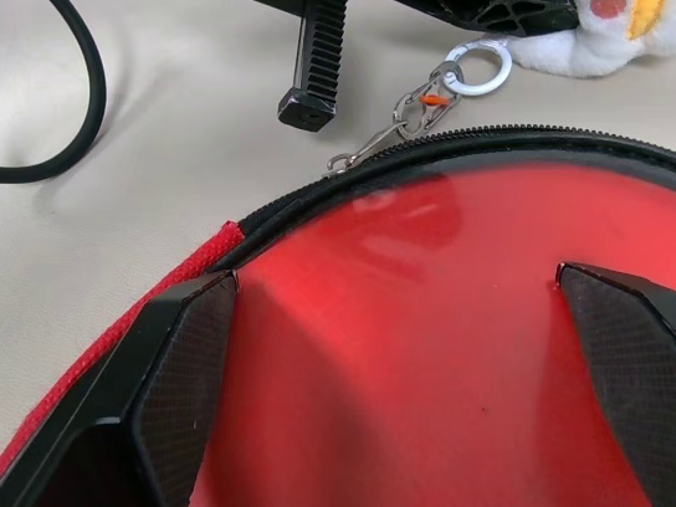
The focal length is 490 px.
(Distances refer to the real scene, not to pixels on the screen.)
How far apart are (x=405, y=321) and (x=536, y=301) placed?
1.11 inches

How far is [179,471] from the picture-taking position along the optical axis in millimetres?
70

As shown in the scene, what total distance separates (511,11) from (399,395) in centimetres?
11.3

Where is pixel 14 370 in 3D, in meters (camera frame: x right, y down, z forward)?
(-0.078, 0.028, 0.118)

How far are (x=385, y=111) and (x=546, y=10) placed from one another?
5.4 centimetres

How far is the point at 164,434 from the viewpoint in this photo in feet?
0.217

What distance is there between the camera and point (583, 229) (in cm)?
11.1

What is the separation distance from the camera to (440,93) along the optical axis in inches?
6.02

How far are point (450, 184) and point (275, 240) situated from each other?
0.044 meters

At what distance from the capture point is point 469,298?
0.344ft

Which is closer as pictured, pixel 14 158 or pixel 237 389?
pixel 237 389

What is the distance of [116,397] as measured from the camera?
61 mm

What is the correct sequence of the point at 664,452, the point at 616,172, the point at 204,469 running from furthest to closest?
1. the point at 616,172
2. the point at 204,469
3. the point at 664,452

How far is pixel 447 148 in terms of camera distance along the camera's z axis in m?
0.122

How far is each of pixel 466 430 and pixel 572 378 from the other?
0.076 feet

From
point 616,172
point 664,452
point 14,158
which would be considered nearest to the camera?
point 664,452

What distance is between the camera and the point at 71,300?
12.8 centimetres

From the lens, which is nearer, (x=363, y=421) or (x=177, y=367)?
(x=177, y=367)

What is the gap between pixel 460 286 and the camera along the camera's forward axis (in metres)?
0.106

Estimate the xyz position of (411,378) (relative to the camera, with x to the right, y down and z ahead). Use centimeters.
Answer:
(1.5, 2.5, 9.7)

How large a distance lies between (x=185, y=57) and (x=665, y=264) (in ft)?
0.521

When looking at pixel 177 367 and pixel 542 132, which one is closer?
pixel 177 367

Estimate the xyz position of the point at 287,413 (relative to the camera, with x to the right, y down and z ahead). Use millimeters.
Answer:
(-10, 30, 94)
